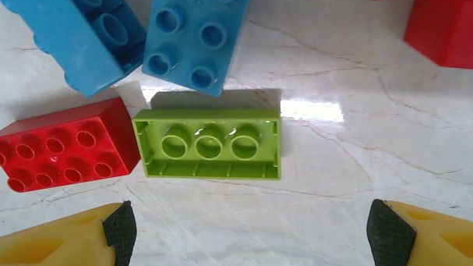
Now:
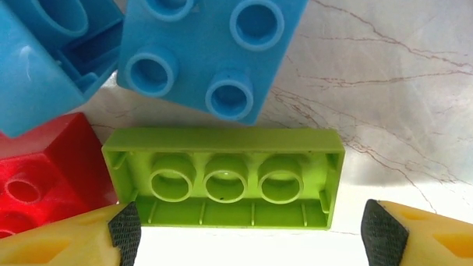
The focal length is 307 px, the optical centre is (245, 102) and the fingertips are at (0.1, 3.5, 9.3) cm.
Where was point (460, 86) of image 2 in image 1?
[362, 77]
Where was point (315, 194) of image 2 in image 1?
[269, 155]
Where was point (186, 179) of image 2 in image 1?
[183, 142]
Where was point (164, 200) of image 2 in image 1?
[171, 159]
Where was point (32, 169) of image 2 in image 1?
[91, 126]
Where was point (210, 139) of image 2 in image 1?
[198, 114]
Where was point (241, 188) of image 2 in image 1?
[219, 149]
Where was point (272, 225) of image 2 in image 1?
[241, 176]
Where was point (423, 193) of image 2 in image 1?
[355, 158]
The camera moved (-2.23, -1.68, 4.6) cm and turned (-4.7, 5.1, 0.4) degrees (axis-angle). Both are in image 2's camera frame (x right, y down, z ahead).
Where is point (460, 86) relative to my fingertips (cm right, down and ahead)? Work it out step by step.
Same point in image 1: (362, 77)
Lens distortion: small
Corrected for the turn = (362, 77) rotated by (4.7, -5.1, -0.4) degrees = (332, 52)
Disparity in x = 332 - 460 = -128 px
Pixels from centre = 332 - 245 = 87 px
Depth = (focal length × move right - pixels from centre × move ahead) / disparity = (307 × (-2.23) - 87 × 4.6) / (-128) = (-684.61 - 400.2) / (-128) = -1084.81 / (-128) = 8.5 cm
Right of the camera = (x - centre x) × depth / focal length = (460 - 245) × 8.5 / 307 = 6.0 cm
Down from the camera = (y - centre y) × depth / focal length = (86 - 102) × 8.5 / 307 = -0.4 cm
From the fingertips = (right, down, depth) - fingertips = (6.0, -0.4, 8.5) - (0.1, 3.5, 9.3) = (5.9, -3.9, -0.8) cm
Between the fingers? no
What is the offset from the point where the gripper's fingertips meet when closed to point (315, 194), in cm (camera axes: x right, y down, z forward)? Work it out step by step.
Same point in image 1: (269, 155)
Lens distortion: small
Corrected for the turn = (269, 155) rotated by (4.7, -5.1, -0.4) degrees = (242, 129)
Disparity in x = 242 - 315 = -73 px
Pixels from centre = 242 - 245 = -3 px
Depth = (focal length × move right - pixels from centre × move ahead) / disparity = (307 × (-2.23) - (-3) × 4.6) / (-73) = (-684.61 - (-13.8)) / (-73) = -670.81 / (-73) = 9.2 cm
Right of the camera = (x - centre x) × depth / focal length = (315 - 245) × 9.2 / 307 = 2.1 cm
Down from the camera = (y - centre y) × depth / focal length = (194 - 102) × 9.2 / 307 = 2.8 cm
From the fingertips = (right, down, depth) - fingertips = (2.1, 2.8, 9.2) - (0.1, 3.5, 9.3) = (2.0, -0.7, -0.1) cm
Between the fingers? yes
